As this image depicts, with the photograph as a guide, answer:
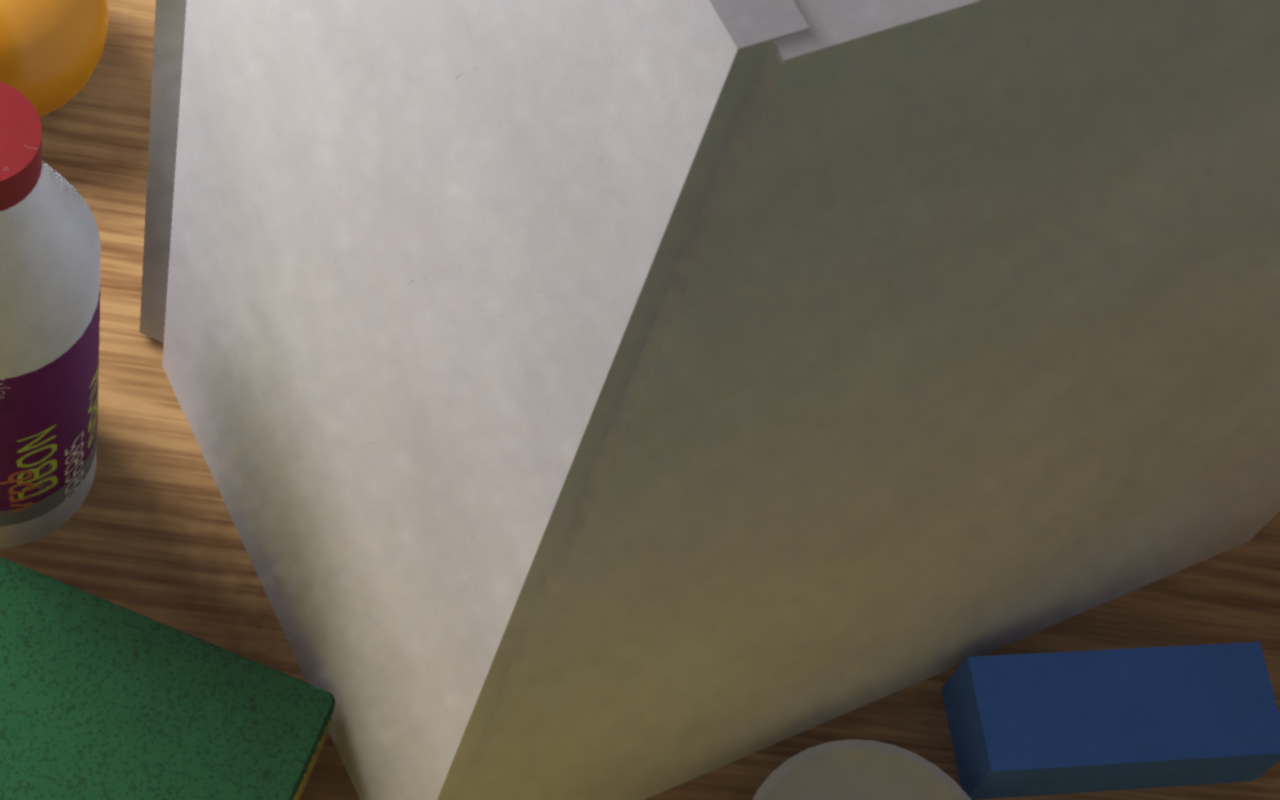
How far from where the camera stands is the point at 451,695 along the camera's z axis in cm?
56.5

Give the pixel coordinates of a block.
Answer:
[1111,719]

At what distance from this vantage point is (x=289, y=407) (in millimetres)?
614

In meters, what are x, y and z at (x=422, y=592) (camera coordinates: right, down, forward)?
(-0.050, 0.045, 0.559)

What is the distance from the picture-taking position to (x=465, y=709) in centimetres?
55.8

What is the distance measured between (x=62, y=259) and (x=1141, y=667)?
1.117ft

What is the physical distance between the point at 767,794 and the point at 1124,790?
0.119 meters

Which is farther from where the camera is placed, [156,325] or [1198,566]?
[1198,566]

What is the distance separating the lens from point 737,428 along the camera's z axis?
1.503 feet

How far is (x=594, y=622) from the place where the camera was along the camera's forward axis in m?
0.525

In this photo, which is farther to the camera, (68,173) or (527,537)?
(68,173)

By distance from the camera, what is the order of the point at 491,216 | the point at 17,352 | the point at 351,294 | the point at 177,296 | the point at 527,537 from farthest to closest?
1. the point at 177,296
2. the point at 17,352
3. the point at 351,294
4. the point at 527,537
5. the point at 491,216

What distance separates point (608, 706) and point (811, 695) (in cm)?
10.9

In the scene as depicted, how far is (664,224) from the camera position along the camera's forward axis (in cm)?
37.3

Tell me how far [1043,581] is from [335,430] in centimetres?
22.6

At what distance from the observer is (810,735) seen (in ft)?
2.366

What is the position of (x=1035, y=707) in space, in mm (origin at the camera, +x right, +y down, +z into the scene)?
(117, 91, 712)

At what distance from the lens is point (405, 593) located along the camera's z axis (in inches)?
22.53
